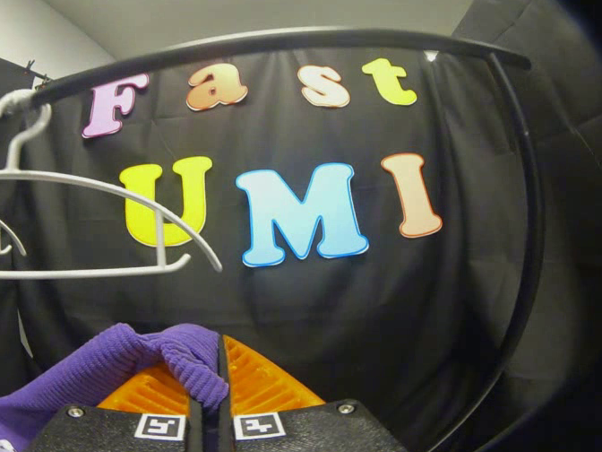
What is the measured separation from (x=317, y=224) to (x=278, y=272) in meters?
0.18

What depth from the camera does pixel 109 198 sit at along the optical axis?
2.517 feet

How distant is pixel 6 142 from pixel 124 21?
1.85m

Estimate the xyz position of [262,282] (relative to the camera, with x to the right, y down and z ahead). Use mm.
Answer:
(-98, 172, 749)

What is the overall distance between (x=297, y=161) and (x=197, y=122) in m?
0.38

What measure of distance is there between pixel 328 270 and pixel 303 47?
0.67 m

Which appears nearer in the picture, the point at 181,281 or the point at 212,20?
the point at 181,281

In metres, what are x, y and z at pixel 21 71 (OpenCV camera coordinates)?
(-1.192, -0.815, 0.637)

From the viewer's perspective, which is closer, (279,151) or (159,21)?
(279,151)

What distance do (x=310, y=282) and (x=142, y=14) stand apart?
252.8cm

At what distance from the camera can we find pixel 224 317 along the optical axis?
71.5 cm

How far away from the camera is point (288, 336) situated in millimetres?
720

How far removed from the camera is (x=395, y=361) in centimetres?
75.7

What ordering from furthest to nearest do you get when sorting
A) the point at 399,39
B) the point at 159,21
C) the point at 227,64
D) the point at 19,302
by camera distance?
the point at 159,21 → the point at 227,64 → the point at 19,302 → the point at 399,39

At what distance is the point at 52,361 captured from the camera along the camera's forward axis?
0.60 metres

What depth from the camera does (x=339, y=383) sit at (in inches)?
28.18

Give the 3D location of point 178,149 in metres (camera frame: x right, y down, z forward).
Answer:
(-0.389, -0.285, 0.841)

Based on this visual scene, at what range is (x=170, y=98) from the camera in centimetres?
87.3

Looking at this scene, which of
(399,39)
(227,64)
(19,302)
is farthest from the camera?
(227,64)

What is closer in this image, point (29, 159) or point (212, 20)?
point (29, 159)

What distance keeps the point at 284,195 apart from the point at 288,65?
23.90 inches

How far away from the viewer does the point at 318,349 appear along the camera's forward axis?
2.368 feet

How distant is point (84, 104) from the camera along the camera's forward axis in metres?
0.79
